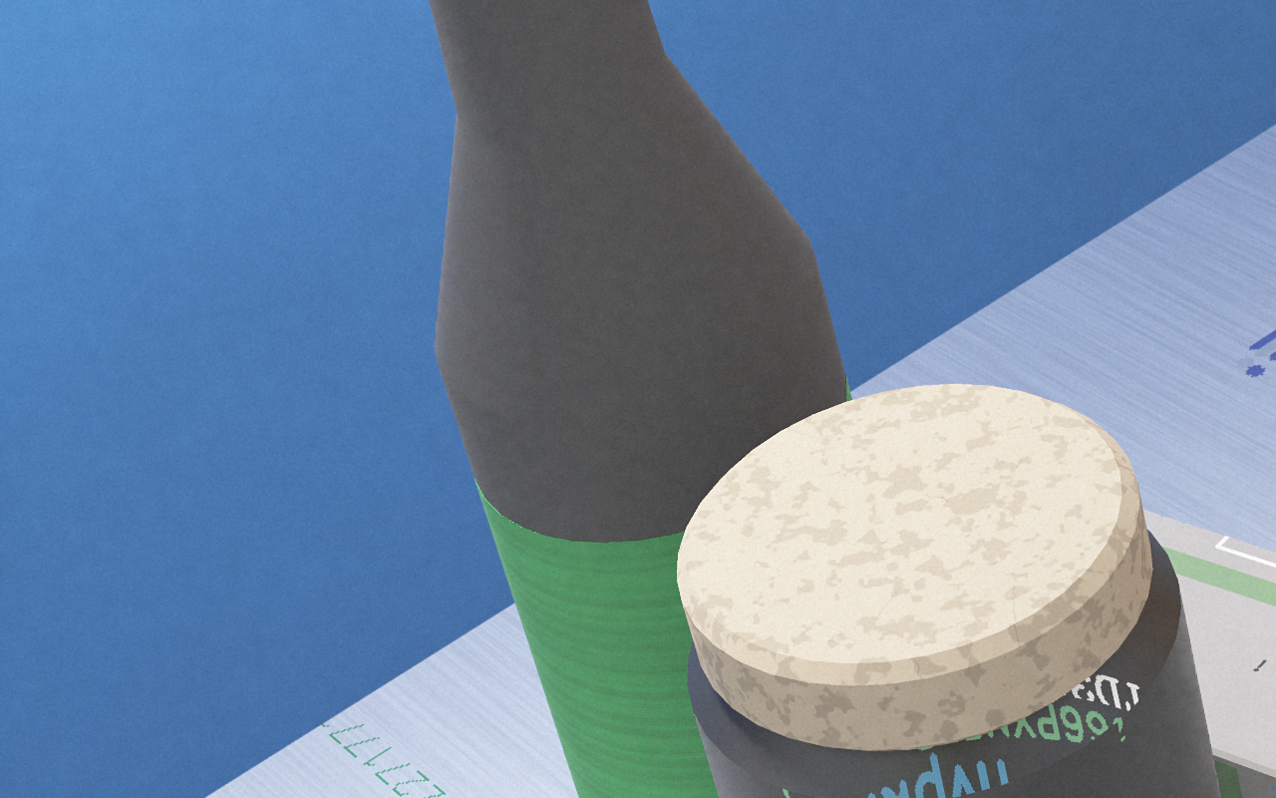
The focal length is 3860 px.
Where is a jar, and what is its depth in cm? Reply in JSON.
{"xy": [939, 610], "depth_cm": 49.5}
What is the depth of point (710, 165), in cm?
56.6
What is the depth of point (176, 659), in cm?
90.2
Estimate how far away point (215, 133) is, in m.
0.85
